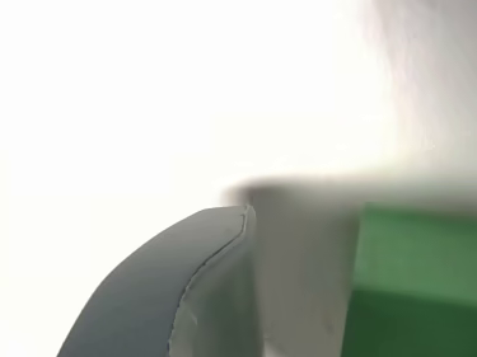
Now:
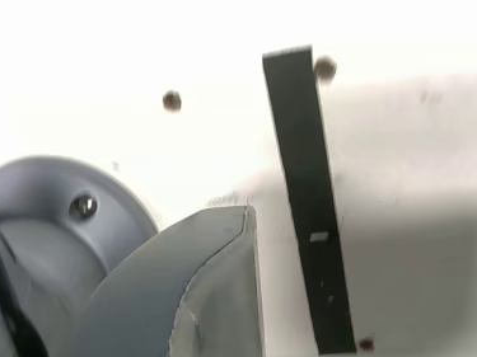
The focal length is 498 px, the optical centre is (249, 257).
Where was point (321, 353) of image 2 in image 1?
out of view
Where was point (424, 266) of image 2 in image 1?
out of view
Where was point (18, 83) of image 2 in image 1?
out of view
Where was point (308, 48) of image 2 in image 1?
out of view
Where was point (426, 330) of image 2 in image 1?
out of view
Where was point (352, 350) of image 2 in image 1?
out of view
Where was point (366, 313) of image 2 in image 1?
out of view
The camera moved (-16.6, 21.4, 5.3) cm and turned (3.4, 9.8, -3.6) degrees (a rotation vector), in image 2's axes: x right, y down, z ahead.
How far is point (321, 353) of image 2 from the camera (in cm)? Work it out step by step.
In image 1: out of view, so can't triangulate
Estimated depth: about 25.8 cm
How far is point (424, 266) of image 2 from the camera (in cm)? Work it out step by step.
In image 1: out of view, so can't triangulate
Estimated depth: about 22.7 cm
